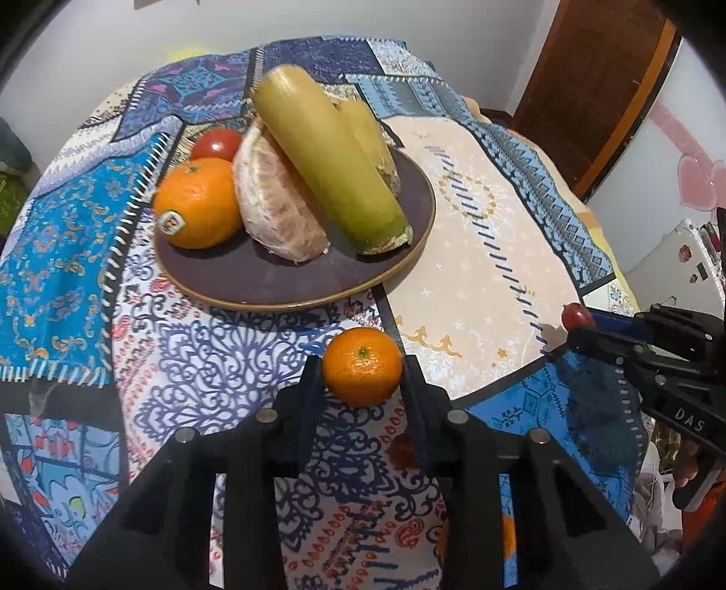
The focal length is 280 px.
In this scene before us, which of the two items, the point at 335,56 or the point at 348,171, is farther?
the point at 335,56

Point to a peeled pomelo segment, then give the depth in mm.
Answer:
(277, 204), 126 mm

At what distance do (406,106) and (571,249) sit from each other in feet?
0.91

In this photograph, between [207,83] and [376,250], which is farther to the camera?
[207,83]

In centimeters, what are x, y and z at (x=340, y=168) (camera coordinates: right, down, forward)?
(-1.1, -5.7, 12.0)

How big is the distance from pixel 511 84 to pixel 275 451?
230.8 centimetres

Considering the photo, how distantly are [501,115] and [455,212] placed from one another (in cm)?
217.1

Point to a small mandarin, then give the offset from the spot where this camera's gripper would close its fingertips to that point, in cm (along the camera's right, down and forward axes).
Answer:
(362, 366), offset (0.0, -0.7, -2.7)

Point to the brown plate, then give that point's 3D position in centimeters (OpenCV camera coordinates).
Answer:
(282,282), at (-4.2, -0.5, 13.8)

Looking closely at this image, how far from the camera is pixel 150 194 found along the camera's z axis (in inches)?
6.86

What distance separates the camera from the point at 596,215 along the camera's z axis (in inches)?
34.44

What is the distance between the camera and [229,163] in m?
0.14

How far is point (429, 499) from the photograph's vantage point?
0.335 ft

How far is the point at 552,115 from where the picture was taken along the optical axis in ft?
4.08

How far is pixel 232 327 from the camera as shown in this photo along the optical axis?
0.14 meters

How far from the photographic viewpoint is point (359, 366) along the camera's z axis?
10.3cm

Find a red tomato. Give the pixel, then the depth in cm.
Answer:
(218, 143), 15.5 cm

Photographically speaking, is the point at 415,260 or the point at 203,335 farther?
the point at 415,260

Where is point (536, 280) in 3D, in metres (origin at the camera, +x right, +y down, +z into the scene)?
(0.130, -0.009, 0.182)

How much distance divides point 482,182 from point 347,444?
0.23 m

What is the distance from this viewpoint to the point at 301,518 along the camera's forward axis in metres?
0.09
